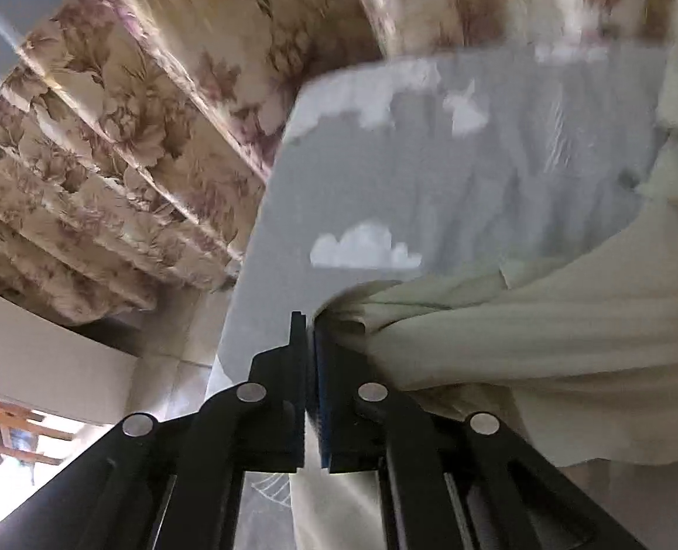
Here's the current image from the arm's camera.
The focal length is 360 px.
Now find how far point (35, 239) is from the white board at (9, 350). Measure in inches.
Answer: Approximately 14.4 inches
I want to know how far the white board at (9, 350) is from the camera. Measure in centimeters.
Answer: Approximately 73.6 centimeters
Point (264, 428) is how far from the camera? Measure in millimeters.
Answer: Approximately 72 millimeters
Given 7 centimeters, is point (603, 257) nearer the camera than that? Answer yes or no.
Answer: No
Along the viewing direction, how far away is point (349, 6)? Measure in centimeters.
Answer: Approximately 35.1 centimeters
